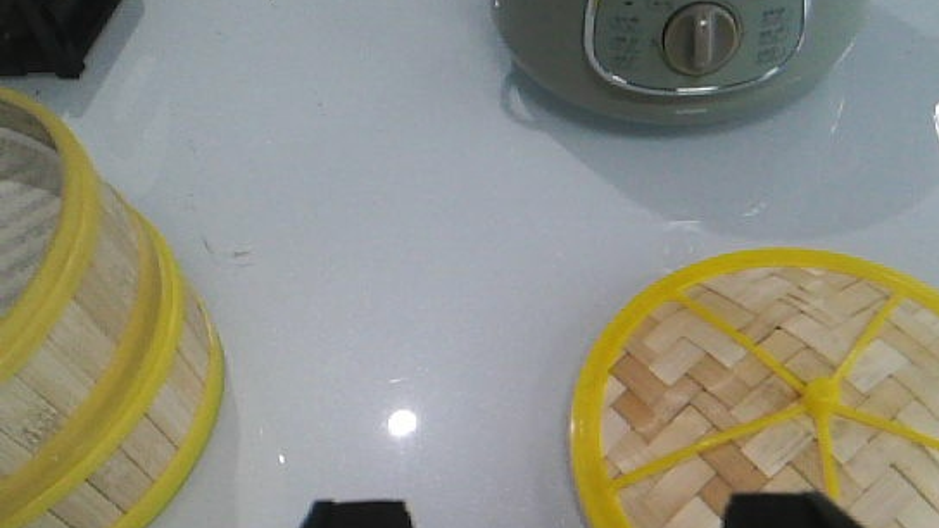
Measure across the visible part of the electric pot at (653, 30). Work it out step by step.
Real size ≈ 21.8 cm
Edge pixels: (499, 30), (858, 30)
Apparent size = 858 - 499 = 359 px
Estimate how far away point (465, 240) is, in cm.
50.1
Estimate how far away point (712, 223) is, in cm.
50.0
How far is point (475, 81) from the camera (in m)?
0.59
